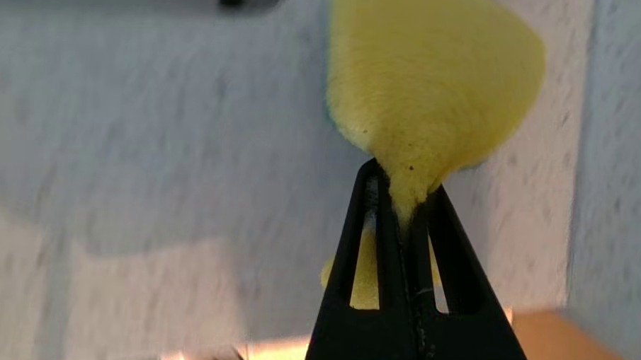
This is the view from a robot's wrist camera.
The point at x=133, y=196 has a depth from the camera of 13 cm.
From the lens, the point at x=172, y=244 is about 13 cm away.
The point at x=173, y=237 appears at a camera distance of 13 cm.
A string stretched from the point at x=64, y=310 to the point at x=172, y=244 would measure 3 cm.
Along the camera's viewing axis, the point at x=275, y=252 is 14 cm out.
